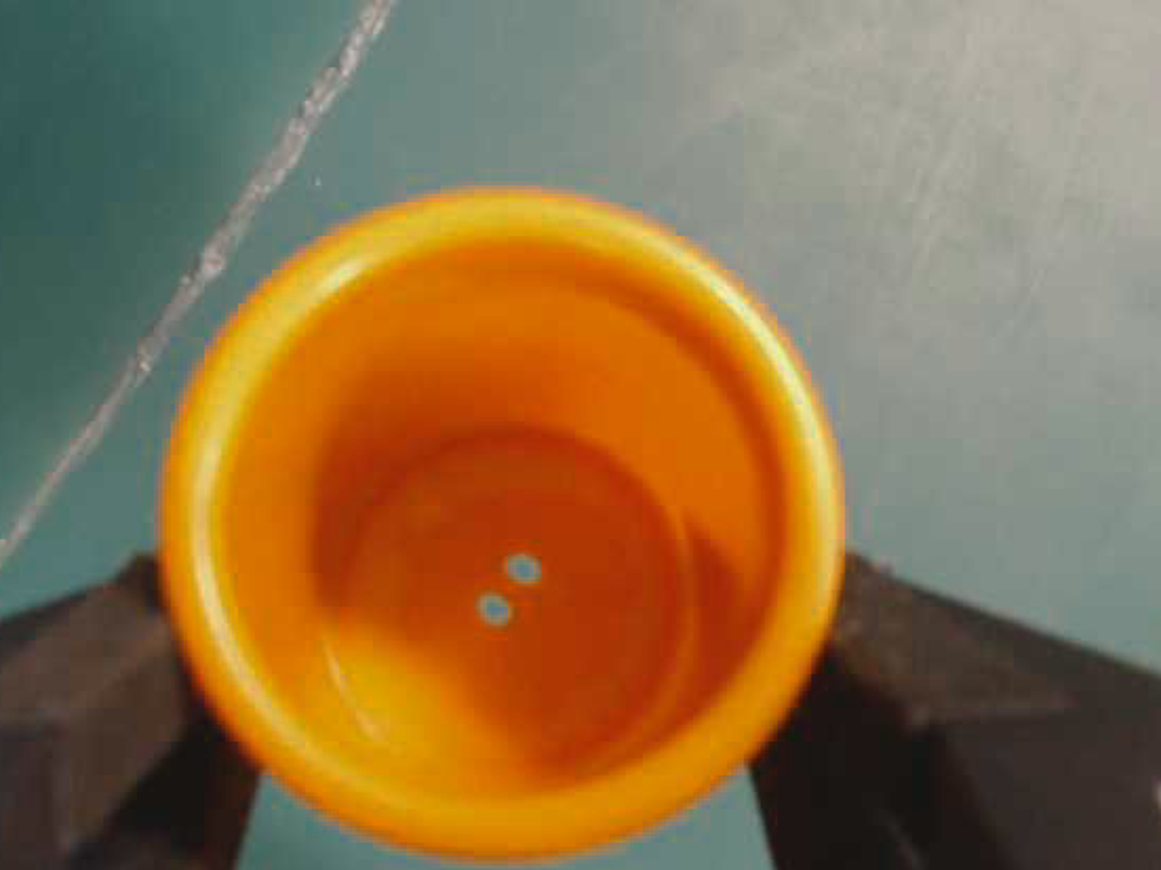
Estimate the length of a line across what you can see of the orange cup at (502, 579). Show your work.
Actual size ≈ 5.5 cm
Endpoints: (502, 190), (502, 858)
Size in pixels = 858 - 190 = 668 px
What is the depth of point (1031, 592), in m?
0.285
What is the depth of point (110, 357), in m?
0.282
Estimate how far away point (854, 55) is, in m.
0.299
